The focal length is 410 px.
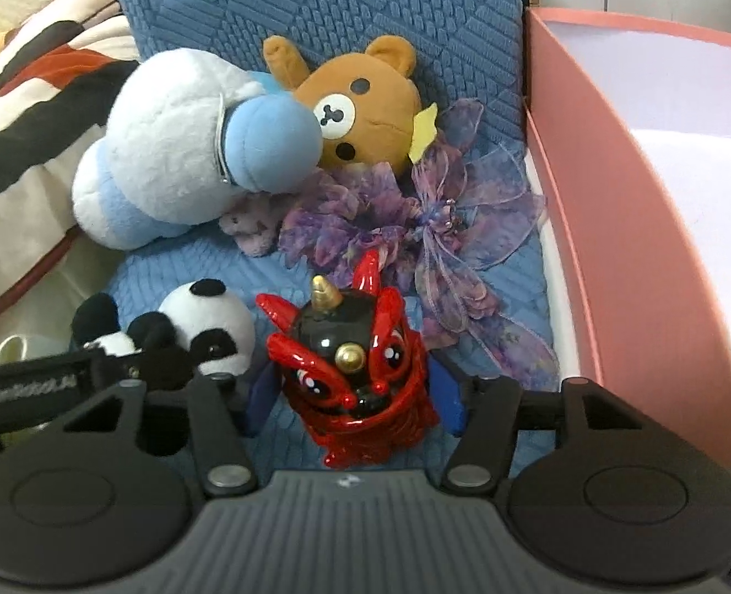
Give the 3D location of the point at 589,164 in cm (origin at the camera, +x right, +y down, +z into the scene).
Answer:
(11.3, -6.3, 17.1)

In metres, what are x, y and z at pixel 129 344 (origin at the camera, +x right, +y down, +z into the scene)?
(-0.120, 0.027, 0.180)

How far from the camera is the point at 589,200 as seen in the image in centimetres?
17.7

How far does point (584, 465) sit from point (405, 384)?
0.075 metres

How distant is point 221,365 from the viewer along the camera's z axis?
18.8 centimetres

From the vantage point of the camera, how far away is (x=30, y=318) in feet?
0.826

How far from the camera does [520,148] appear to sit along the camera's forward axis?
30.6 cm

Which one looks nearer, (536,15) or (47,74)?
(536,15)

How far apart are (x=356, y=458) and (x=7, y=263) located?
307mm

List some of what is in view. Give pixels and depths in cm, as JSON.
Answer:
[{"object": "purple ribbon flower", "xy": [421, 228], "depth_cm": 25.3}, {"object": "brown bear plush", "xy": [361, 101], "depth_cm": 26.4}, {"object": "pink box", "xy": [636, 228], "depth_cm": 12.5}]

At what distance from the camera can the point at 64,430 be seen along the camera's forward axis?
2.36 inches

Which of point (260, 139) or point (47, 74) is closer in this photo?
point (260, 139)

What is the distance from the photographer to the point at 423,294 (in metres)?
0.238

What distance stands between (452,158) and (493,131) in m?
0.066

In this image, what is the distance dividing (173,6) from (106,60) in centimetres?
12.9

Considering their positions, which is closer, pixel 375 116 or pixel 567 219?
pixel 567 219

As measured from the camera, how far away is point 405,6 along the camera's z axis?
24.8 centimetres

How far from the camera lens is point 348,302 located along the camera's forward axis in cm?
13.3
